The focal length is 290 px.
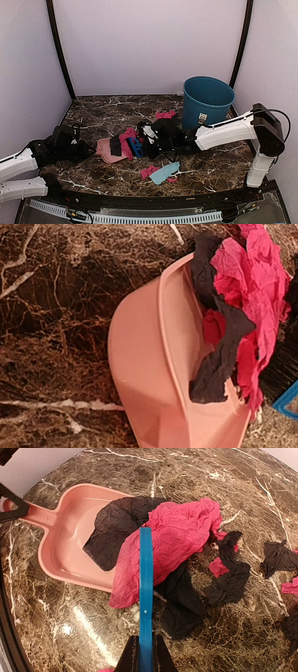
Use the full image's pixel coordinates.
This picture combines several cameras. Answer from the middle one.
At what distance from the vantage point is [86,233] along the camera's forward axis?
18.0 cm

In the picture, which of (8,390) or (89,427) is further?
(89,427)

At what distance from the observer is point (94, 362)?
17.6cm

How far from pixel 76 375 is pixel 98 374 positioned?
1.4cm

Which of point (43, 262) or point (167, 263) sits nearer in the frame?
point (43, 262)

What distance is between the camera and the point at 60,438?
0.158m

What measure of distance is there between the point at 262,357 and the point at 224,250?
0.089 meters

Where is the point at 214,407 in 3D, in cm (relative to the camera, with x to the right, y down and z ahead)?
(5.0, 5.4, 21.2)

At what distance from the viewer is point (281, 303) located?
9.64 inches

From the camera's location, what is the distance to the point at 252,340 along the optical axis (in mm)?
212

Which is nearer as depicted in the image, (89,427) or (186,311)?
(89,427)

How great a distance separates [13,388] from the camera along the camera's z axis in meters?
0.147

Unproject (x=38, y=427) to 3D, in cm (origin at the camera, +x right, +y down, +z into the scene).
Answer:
(-6.3, 5.2, 15.2)

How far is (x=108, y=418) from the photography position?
177 mm

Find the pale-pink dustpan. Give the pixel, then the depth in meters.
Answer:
(155,366), 0.122 meters

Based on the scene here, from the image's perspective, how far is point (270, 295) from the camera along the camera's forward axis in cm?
22.9

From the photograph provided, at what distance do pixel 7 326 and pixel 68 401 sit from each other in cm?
5.6
